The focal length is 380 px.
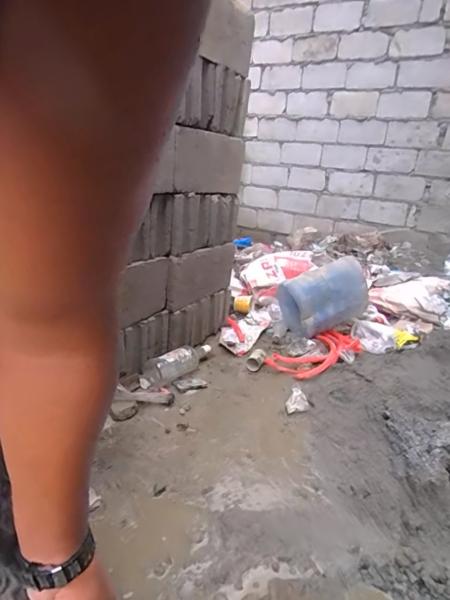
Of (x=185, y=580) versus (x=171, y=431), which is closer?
(x=185, y=580)

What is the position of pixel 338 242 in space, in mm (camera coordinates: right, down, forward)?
(824, -422, 2765)

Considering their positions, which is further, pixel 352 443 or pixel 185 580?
pixel 352 443

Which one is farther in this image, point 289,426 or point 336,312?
point 336,312

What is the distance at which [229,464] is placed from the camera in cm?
94.2

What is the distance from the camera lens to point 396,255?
8.592 ft

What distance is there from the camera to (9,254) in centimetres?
24.4

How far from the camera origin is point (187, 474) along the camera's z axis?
90.6 centimetres

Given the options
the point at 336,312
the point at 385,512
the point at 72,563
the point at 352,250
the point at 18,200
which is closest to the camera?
the point at 18,200

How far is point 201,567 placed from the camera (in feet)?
2.28

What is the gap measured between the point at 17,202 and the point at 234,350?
1.28 metres

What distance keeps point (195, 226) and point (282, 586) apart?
0.96 metres

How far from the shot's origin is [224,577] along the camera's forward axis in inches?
26.73

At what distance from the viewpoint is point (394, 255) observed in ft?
8.58

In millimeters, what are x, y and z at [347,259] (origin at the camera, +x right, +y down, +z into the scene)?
(488, -163, 1516)

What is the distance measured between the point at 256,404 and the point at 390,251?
190.6cm

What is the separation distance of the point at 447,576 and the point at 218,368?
0.84 m

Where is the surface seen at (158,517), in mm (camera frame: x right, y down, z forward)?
(-140, 454, 793)

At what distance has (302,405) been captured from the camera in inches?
45.17

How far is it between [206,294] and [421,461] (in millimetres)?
863

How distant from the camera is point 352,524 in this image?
0.78m

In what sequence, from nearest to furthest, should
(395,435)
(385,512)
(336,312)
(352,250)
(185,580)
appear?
(185,580) < (385,512) < (395,435) < (336,312) < (352,250)

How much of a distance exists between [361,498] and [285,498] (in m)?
0.17
